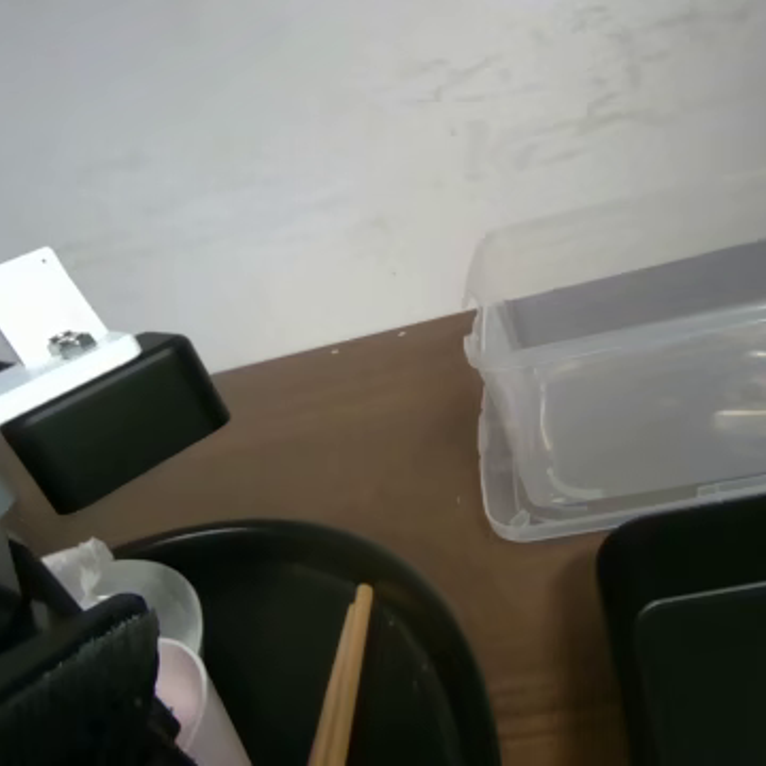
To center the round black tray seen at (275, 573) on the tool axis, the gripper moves 4.4 inches to the left and 7.1 inches down.
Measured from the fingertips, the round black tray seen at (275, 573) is 12.1 inches away.
